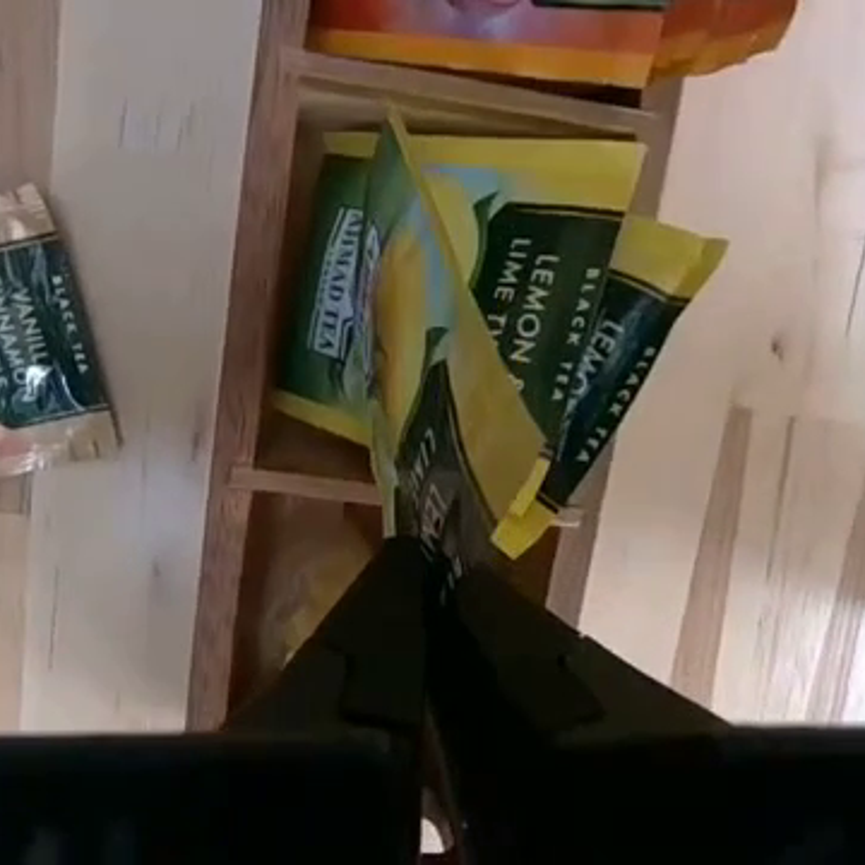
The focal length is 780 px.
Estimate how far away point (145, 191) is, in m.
0.185
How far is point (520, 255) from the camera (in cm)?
13.9
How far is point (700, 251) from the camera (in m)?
0.132
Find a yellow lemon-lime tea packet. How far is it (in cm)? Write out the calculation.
Pixel: (666, 260)
Edges: (564, 505), (678, 230)
Size in the image = sqrt((678 - 564)**2 + (505 - 230)**2) = 298 px
Real size ~ 5.2 cm
Depth = focal length * real size / size in the image = 780 * 5.2 / 298 = 13.6 cm
